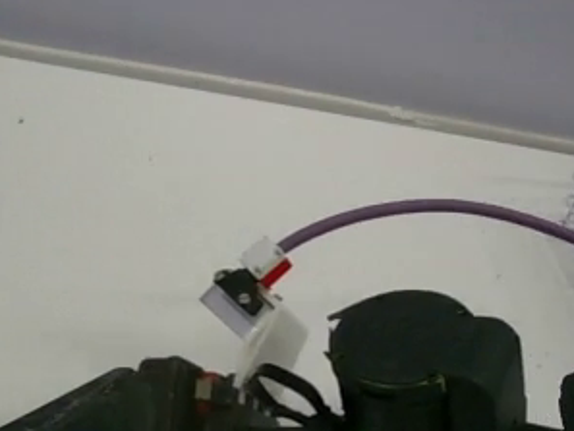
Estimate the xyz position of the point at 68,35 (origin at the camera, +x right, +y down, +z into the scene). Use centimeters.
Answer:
(-19.1, -15.7, 72.1)

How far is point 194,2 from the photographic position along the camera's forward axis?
709mm

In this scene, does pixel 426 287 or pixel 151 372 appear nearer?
pixel 151 372

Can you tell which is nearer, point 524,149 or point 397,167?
point 397,167

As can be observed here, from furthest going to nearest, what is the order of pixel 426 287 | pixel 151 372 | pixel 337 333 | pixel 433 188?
pixel 433 188
pixel 426 287
pixel 151 372
pixel 337 333

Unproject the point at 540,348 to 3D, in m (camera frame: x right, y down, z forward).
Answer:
(0.207, 0.108, 0.592)

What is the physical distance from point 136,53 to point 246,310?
0.431 m

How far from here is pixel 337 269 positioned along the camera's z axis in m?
0.596

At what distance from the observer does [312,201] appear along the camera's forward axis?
25.39 inches

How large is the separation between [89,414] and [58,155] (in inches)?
19.93

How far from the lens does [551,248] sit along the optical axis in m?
0.688

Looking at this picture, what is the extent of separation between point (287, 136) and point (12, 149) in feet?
0.747

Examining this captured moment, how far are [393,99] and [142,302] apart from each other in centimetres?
39.4

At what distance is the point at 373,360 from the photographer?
26.8 cm

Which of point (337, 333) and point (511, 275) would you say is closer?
point (337, 333)

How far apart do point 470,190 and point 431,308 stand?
454 mm

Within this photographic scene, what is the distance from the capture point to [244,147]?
0.671m

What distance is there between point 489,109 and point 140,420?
2.430 ft

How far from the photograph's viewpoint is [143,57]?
0.742 metres

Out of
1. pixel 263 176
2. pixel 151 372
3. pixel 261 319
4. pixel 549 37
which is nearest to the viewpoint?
pixel 151 372

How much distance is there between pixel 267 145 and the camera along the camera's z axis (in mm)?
682

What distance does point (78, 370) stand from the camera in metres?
0.476

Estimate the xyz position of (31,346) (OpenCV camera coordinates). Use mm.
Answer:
(-155, 82, 479)
